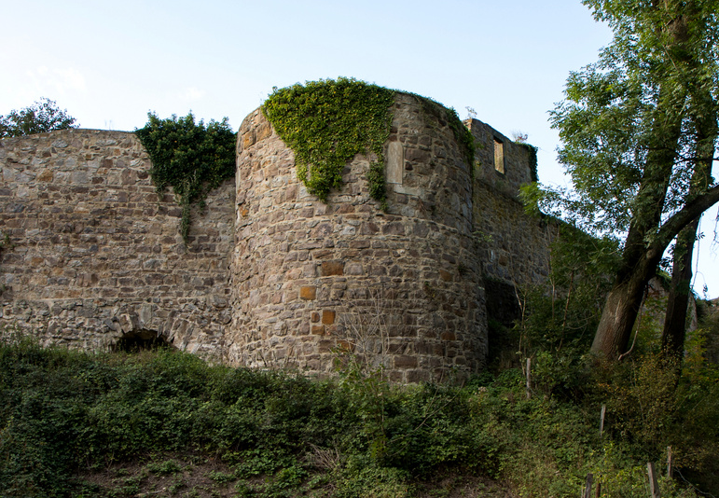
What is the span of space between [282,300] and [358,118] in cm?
317

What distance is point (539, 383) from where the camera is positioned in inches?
564

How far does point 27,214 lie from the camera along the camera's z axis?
17196 millimetres

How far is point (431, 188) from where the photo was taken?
50.0 ft

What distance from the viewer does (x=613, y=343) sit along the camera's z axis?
47.5ft

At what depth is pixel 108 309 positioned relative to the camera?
658 inches

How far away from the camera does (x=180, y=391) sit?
13420mm

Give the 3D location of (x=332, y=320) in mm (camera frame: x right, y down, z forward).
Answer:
(-413, 1091, 14222)

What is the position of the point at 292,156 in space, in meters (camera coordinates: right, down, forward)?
(-1.08, -1.47, 15.30)

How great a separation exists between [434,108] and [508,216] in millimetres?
4851

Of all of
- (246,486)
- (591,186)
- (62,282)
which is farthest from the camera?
(62,282)

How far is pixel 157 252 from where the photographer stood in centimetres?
1707

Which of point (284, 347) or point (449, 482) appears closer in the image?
point (449, 482)

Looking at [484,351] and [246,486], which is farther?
[484,351]

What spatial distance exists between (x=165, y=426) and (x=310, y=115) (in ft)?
18.5

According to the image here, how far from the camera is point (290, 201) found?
49.5 ft

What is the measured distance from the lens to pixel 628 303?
14.4 meters

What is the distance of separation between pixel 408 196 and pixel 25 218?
7173 millimetres

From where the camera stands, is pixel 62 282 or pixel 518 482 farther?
pixel 62 282

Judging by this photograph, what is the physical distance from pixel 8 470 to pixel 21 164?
26.4 ft

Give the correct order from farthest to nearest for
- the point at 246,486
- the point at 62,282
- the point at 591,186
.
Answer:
the point at 62,282, the point at 591,186, the point at 246,486

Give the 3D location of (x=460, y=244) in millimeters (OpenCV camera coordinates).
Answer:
(1633, -53, 15366)

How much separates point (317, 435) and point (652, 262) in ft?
18.5
